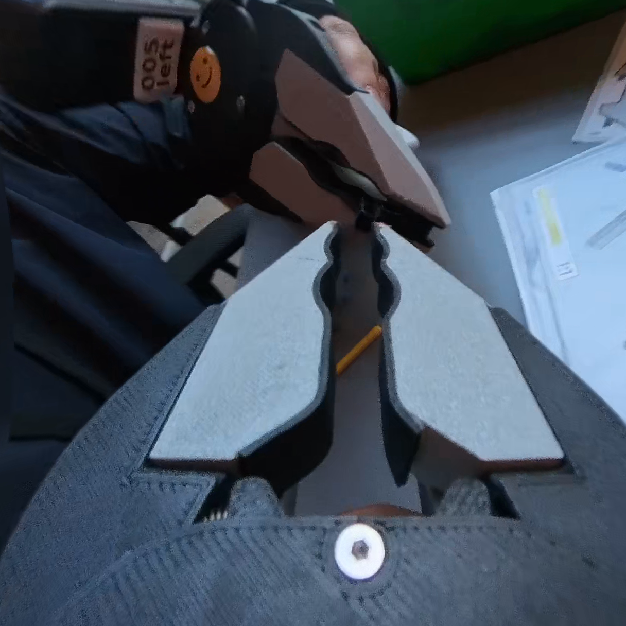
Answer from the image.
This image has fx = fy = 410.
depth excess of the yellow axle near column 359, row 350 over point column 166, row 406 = 0.157 meters
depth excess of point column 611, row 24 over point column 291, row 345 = 0.131 meters
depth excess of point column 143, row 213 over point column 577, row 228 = 0.262 meters
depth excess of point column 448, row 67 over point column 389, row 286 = 0.189 meters
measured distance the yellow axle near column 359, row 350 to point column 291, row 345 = 0.151 meters
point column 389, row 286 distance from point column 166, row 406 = 0.057 meters
